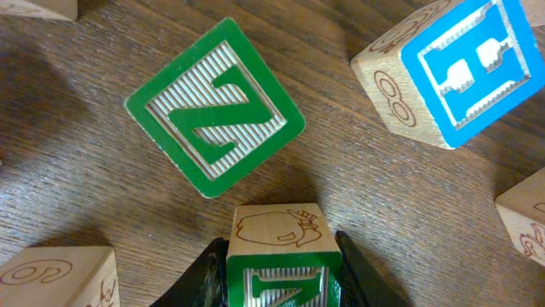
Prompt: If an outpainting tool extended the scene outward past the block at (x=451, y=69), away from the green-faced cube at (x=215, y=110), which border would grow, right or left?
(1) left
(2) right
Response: 2

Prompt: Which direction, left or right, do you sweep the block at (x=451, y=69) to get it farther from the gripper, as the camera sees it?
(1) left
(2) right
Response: 2

